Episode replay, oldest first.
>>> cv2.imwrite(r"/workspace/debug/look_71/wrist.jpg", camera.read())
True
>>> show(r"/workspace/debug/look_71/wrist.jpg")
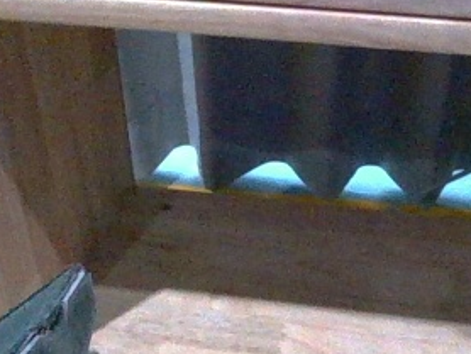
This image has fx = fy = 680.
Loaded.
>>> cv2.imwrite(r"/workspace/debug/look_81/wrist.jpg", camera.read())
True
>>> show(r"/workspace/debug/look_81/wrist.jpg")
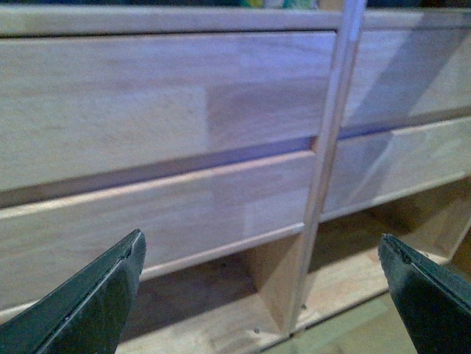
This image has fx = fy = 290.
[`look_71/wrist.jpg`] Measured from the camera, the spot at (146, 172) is 36.0in away.
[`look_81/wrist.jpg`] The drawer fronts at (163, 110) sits 12.0in from the camera.
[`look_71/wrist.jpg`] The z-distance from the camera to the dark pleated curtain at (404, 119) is 31.3in.
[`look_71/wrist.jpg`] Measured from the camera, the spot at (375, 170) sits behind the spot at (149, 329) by 8.3in.
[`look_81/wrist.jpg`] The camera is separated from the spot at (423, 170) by 21.9in.
